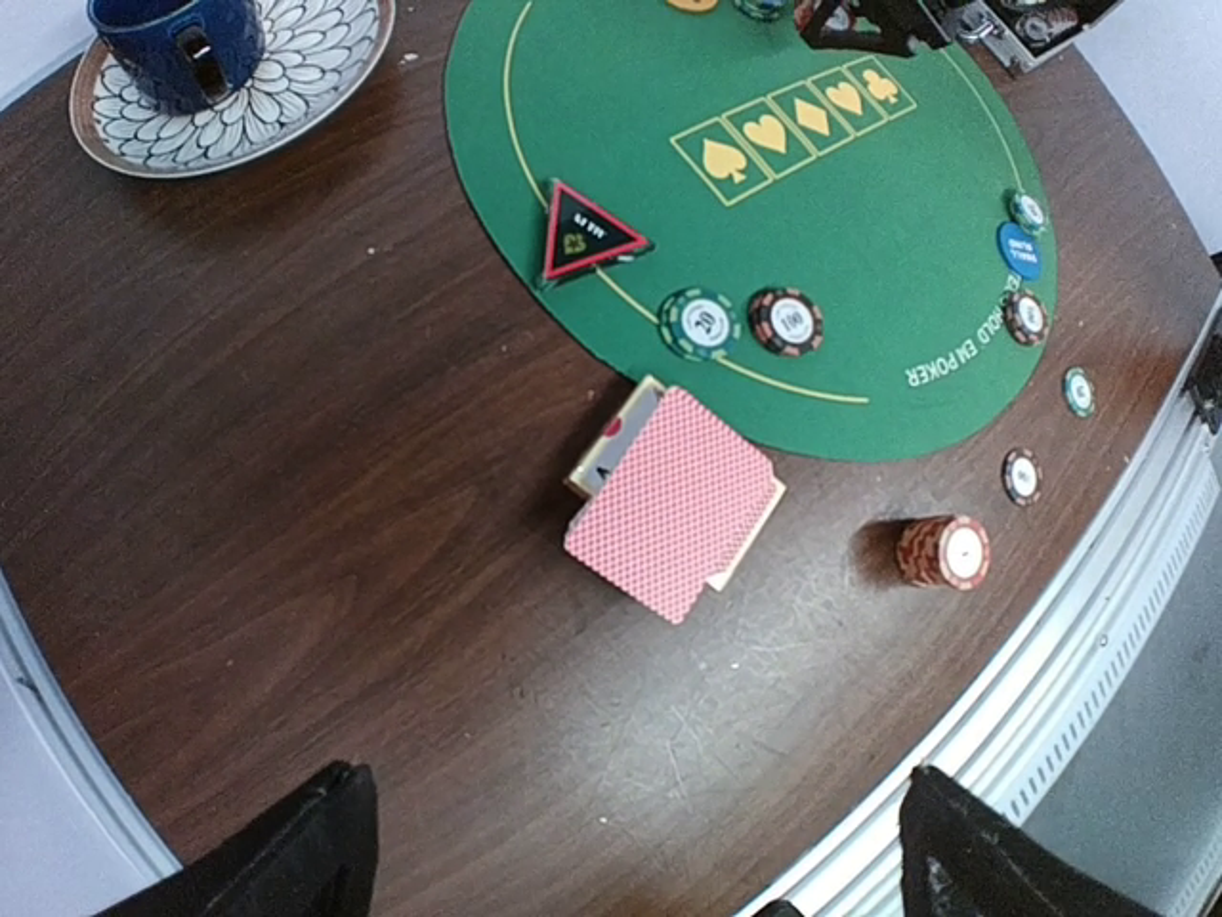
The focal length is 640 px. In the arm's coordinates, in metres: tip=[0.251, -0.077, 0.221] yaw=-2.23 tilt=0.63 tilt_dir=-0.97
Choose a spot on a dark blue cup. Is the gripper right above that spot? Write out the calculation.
Dark blue cup: at (188, 52)
Going straight down, the gripper lands at: (537, 660)
Error right in the image ≈ -0.194 m
Error up in the image ≈ 0.273 m
Image right, in the arm's axes = (cos(yaw), sin(yaw)) = (cos(-2.23), sin(-2.23)) = (-0.612, -0.790)
Image up, in the arm's axes = (-sin(yaw), cos(yaw)) = (0.790, -0.612)
Move = error right × image right + error up × image up = -0.194 × (-0.612, -0.790) + 0.273 × (0.790, -0.612) = (0.334, -0.014) m
Goal = tip + move = (0.251, -0.077) + (0.334, -0.014) = (0.585, -0.091) m
Length of the move = √(0.334² + (-0.014)²) = 0.334 m
Lined up (within 0.02 m)? 0.334 ≥ 0.02, so no
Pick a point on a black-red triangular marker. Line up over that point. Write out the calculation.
Black-red triangular marker: at (587, 237)
Going straight down, the gripper lands at: (537, 660)
Error right in the image ≈ 0.017 m
Error up in the image ≈ 0.214 m
Image right, in the arm's axes = (cos(yaw), sin(yaw)) = (cos(-2.23), sin(-2.23)) = (-0.612, -0.790)
Image up, in the arm's axes = (-sin(yaw), cos(yaw)) = (0.790, -0.612)
Move = error right × image right + error up × image up = 0.017 × (-0.612, -0.790) + 0.214 × (0.790, -0.612) = (0.159, -0.144) m
Goal = tip + move = (0.251, -0.077) + (0.159, -0.144) = (0.410, -0.221) m
Length of the move = √(0.159² + (-0.144)²) = 0.215 m
Already lined up (within 0.02 m)? 0.215 ≥ 0.02, so no
